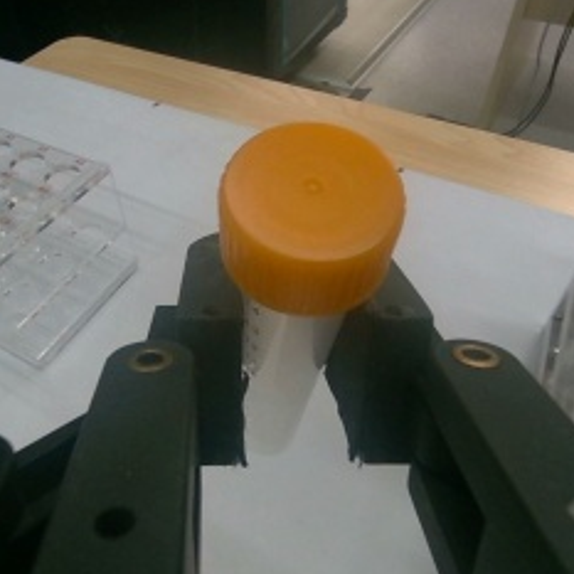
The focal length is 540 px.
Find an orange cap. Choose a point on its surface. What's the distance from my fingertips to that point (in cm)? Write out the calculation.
Where the fingertips would meet: pixel (285, 314), depth ~ 11.2 cm
Orange cap: pixel (311, 190), depth ~ 6.0 cm
Ahead = object depth - fingertip depth = 6.0 - 11.2 = -5.2 cm
Right of the fingertips ~ -0.1 cm
Down from the fingertips ~ -1.7 cm
Distance = sqrt(ahead**2 + right**2 + down**2) = sqrt((-5.2)**2 + (-0.1)**2 + (-1.7)**2) = 5.5 cm
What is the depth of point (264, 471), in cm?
22.6
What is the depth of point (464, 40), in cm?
196.4
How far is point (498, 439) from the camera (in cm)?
5.8
